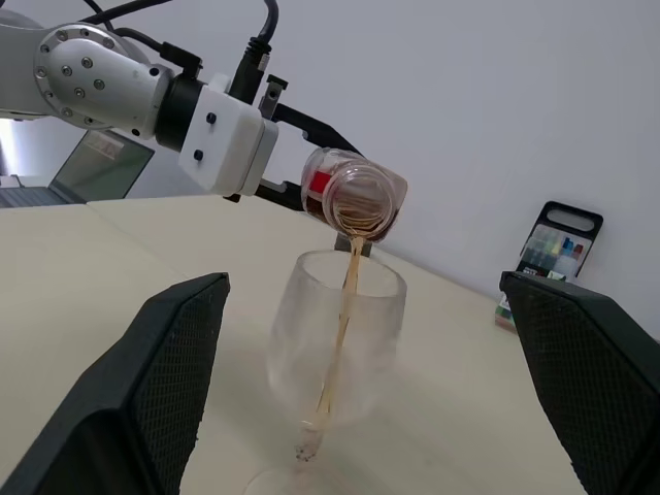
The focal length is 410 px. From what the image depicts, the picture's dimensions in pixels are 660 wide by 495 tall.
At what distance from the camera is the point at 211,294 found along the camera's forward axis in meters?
0.09

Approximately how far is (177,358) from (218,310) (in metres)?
0.02

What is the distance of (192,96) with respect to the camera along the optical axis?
0.23 meters

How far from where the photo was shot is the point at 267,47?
0.20 meters

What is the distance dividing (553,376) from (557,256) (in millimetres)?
543

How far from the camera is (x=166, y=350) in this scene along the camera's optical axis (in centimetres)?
6.6

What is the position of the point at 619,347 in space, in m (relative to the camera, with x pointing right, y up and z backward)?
(0.047, -0.016, -0.064)

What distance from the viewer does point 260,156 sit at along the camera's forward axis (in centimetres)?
20.1

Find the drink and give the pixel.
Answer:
(344,321)

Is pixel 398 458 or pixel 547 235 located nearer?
pixel 398 458

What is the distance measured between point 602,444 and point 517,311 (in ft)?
0.11

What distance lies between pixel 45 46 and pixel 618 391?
0.27m

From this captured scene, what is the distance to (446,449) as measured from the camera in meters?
0.32

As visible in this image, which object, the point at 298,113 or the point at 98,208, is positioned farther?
the point at 98,208

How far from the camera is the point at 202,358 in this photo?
0.267 feet

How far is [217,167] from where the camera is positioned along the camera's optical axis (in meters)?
0.19

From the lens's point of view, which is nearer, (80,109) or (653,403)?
(653,403)

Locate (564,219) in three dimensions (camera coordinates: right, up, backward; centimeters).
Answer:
(34.0, 4.2, -57.0)
